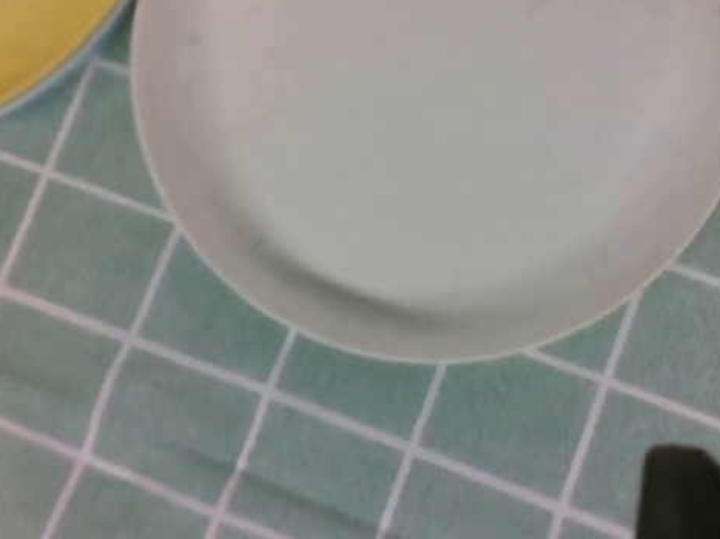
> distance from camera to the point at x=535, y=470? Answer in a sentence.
The camera is separated from the point at x=535, y=470 by 292 millimeters.
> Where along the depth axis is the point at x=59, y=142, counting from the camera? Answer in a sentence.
The point at x=59, y=142 has a depth from the camera of 319 millimeters.
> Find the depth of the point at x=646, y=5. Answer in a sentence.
In this image, the depth of the point at x=646, y=5 is roughly 301 millimeters.
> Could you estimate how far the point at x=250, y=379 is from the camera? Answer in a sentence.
The point at x=250, y=379 appears at a camera distance of 304 millimeters.
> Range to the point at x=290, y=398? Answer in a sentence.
Relative to the camera, the point at x=290, y=398 sits at a depth of 302 millimeters.
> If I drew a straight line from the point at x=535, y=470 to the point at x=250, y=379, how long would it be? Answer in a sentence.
Measured in 3D, the distance from the point at x=535, y=470 to the point at x=250, y=379 is 95 millimeters.
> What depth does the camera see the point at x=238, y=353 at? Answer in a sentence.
The scene depth at the point at x=238, y=353 is 305 millimeters.
